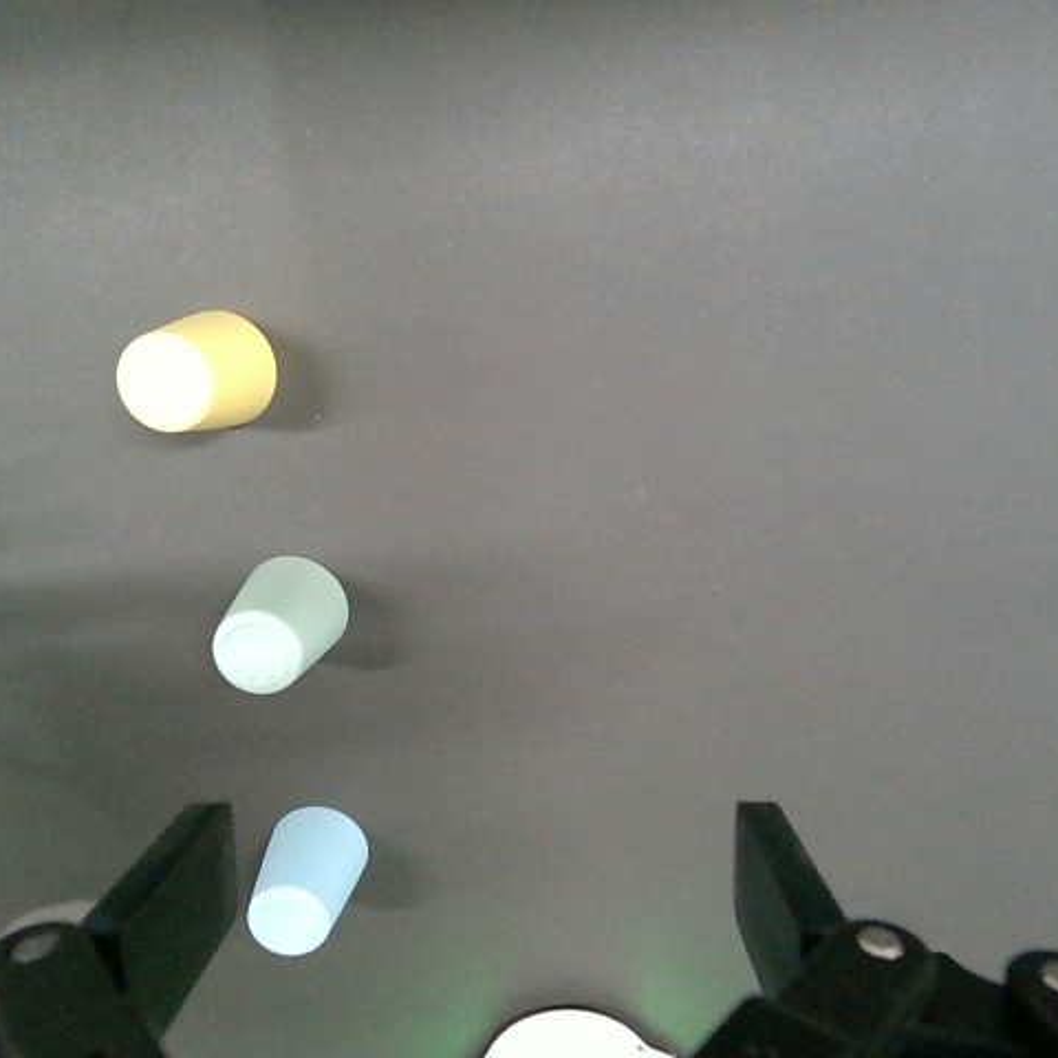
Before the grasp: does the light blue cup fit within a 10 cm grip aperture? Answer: yep
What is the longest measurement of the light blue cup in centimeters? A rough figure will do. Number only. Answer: 10
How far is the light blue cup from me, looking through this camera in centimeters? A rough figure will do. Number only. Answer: 58
